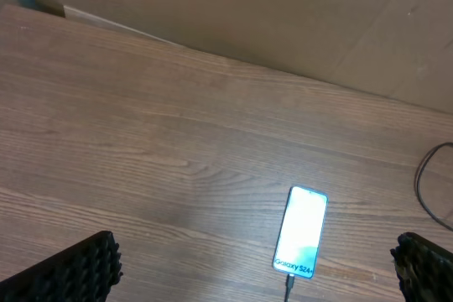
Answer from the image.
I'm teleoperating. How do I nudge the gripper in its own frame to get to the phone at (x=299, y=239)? right 89mm, down 296mm and forward 311mm
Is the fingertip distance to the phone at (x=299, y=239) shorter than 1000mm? yes
